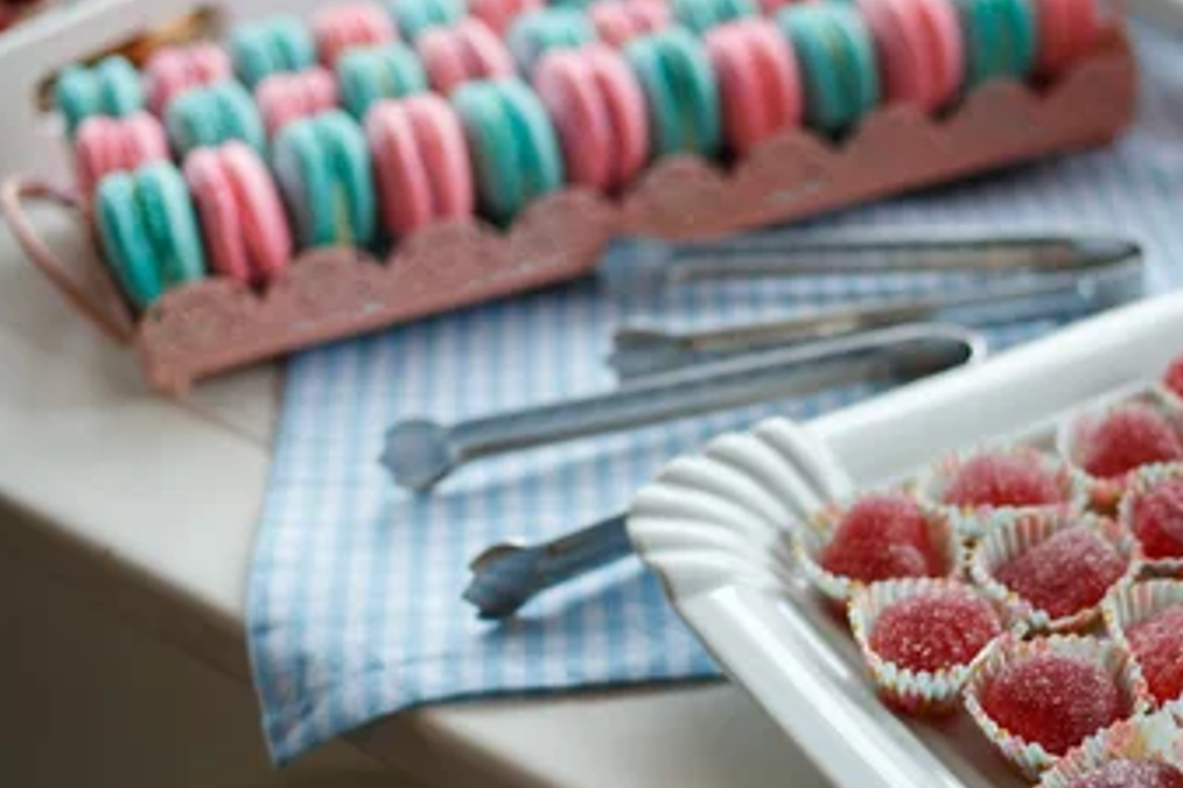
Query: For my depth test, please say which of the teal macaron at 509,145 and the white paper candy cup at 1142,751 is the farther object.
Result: teal macaron
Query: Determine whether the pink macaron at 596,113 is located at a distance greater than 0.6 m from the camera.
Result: yep
